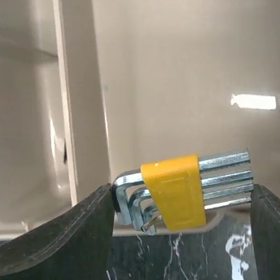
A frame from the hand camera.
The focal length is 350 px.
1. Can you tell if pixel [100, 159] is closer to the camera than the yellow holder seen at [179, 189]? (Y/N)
N
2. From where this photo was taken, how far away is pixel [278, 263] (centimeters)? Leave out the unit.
9
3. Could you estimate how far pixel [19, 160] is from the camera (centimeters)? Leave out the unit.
36
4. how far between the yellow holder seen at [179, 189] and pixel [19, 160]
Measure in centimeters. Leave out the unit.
26
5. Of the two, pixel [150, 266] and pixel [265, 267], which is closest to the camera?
pixel [265, 267]
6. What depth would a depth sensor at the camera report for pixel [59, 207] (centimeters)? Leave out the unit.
37
